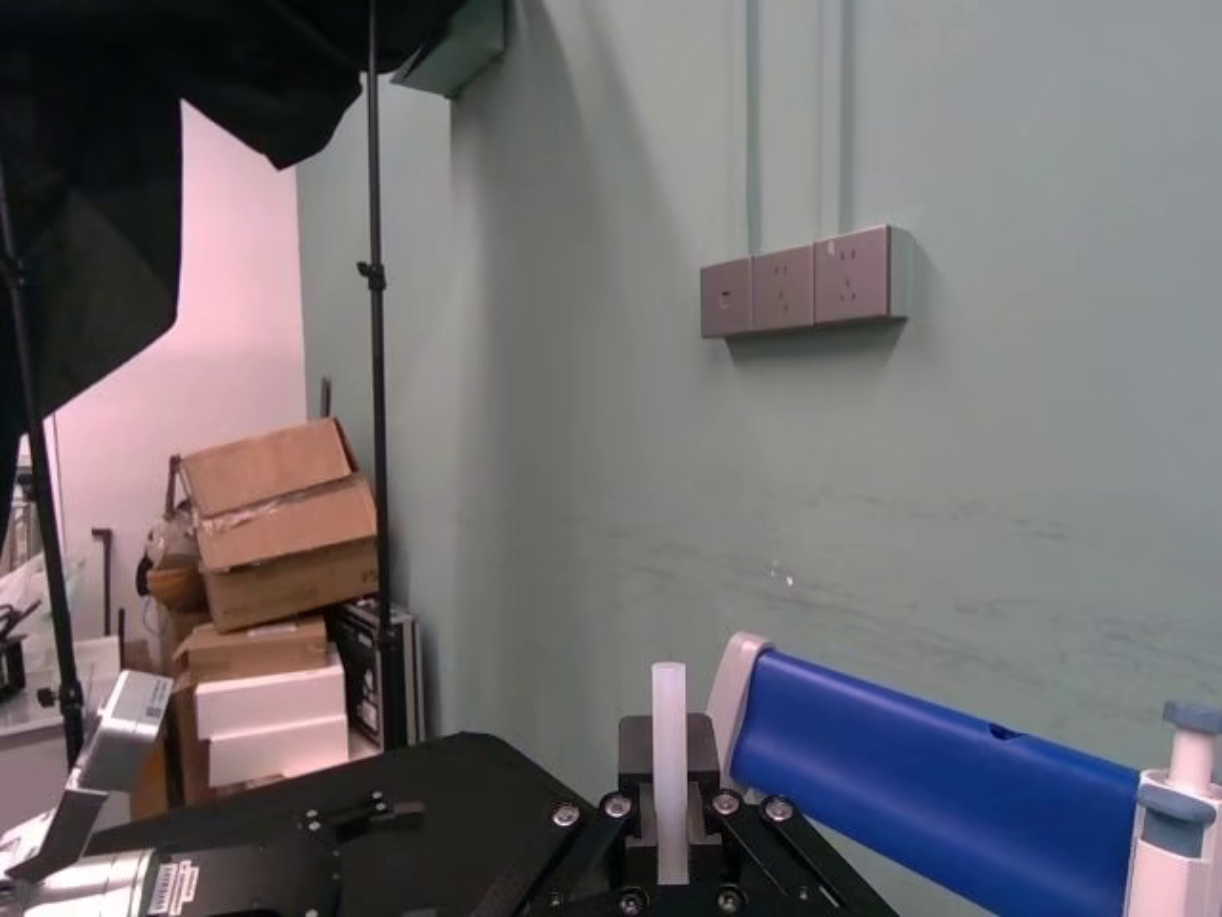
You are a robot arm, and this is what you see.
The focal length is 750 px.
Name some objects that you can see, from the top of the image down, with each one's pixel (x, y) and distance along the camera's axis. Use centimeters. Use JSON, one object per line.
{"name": "wall power socket", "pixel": [842, 279], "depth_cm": 73.8}
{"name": "brown cardboard box", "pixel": [287, 520], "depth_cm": 171.1}
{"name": "brown cardboard box", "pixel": [207, 654], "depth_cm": 160.8}
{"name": "white box", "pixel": [224, 707], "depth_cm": 158.7}
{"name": "white box", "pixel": [306, 746], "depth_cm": 164.3}

